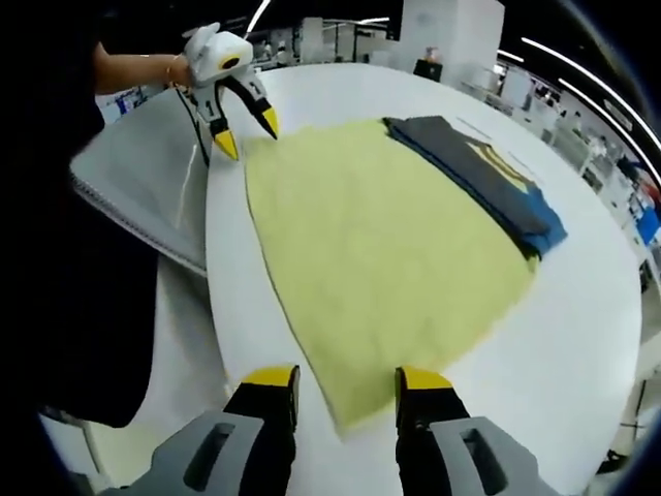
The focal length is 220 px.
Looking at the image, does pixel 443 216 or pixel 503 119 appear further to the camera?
pixel 503 119

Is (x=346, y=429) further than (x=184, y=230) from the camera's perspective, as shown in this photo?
No

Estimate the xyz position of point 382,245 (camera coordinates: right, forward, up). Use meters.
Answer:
(0.032, 0.174, 0.017)

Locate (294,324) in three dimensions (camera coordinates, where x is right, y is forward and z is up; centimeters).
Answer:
(-3.1, 13.8, -3.9)

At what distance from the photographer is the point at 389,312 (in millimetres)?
143

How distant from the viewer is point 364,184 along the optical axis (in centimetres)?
21.7

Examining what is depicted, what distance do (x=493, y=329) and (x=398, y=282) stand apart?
8.6 cm

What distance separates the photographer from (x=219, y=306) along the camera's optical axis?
0.145 metres

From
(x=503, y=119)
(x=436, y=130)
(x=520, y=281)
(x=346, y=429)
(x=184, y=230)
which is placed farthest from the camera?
(x=503, y=119)

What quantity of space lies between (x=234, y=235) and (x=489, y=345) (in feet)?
0.756

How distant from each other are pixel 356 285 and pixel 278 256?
66mm

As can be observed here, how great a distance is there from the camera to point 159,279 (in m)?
0.151

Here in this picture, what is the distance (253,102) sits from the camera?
0.731ft

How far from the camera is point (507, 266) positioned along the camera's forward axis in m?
0.166

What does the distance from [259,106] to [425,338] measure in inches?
13.02

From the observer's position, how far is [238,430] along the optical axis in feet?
0.162

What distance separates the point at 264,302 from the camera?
147 mm
